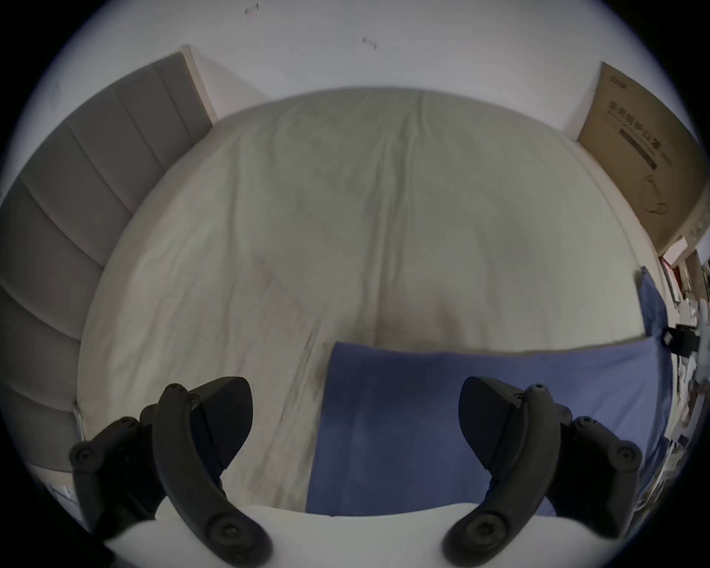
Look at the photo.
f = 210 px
Compare the depth of the spot at column 425, row 393 and the spot at column 283, row 227; which is closer to the camera? The spot at column 425, row 393.
Compare the depth of the spot at column 408, row 399 and the spot at column 413, row 187; which is closer to the camera? The spot at column 408, row 399.
Compare the depth of the spot at column 480, row 218 and the spot at column 515, row 297; which is closer to the camera? The spot at column 515, row 297.
What's the camera's distance to the spot at column 318, row 206? 194 mm.
